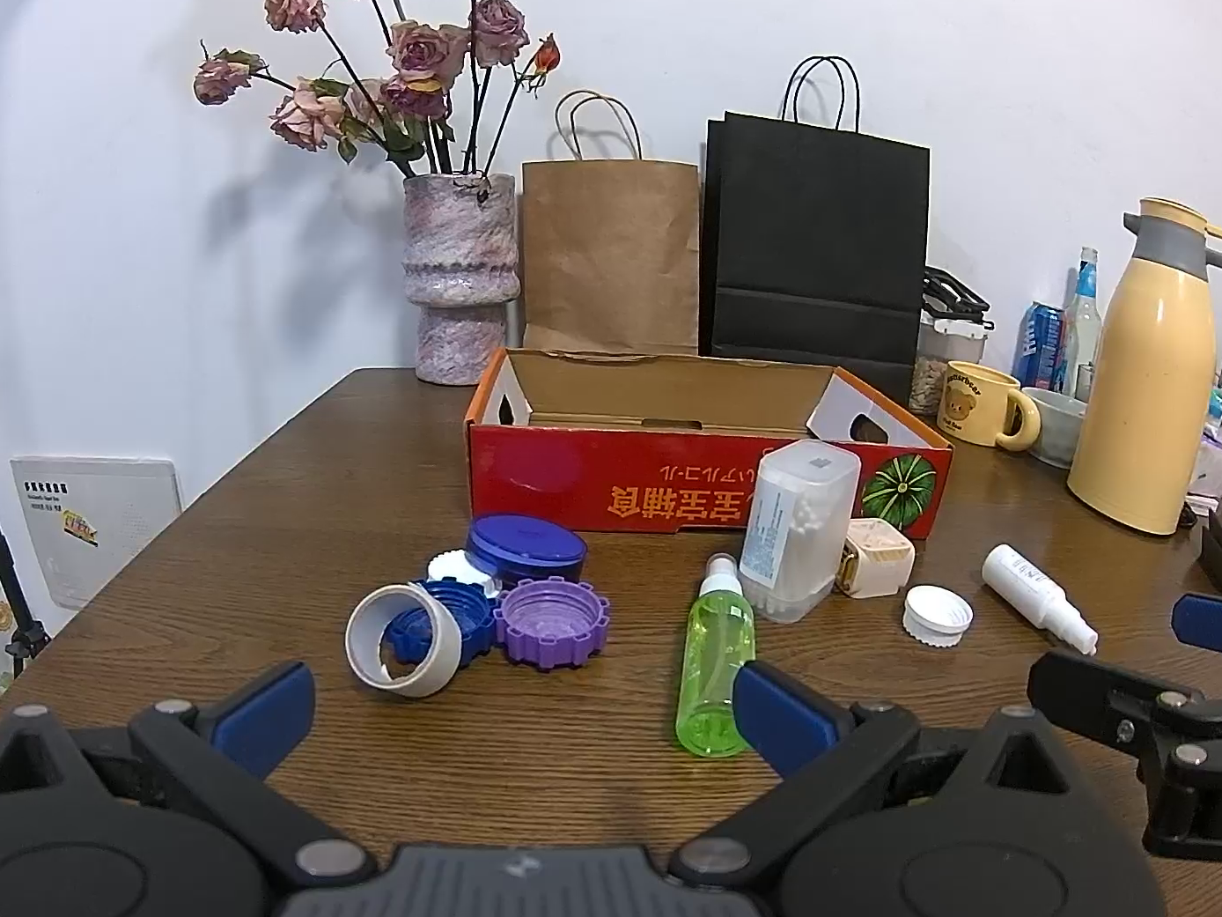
For moving the brown paper bag @ (607, 229) to the white cap @ (934, 615), state the direction in the image: up or down.
Answer:
down
Give the horizontal direction the light stand @ (25, 634) has to move in to be centred in the image.
Answer:
right
The location of the purple toothed cap @ (553, 623): how do I move the light stand @ (25, 634) there, using the camera's left/right, up/down and forward/back?
Answer:
68.1 cm right, then 11.8 cm up, then 37.6 cm back
